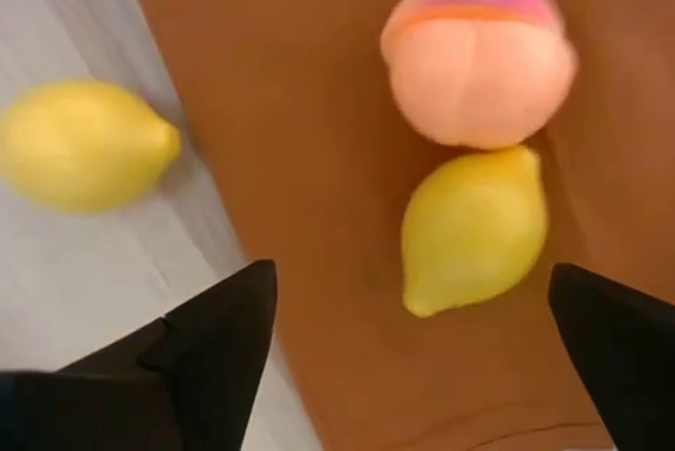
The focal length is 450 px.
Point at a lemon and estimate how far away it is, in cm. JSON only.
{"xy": [471, 231], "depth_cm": 13.2}
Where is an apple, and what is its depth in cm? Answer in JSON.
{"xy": [481, 57], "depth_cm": 11.8}
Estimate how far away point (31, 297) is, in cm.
17.7
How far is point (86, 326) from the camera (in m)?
0.18
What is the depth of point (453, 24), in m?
0.12
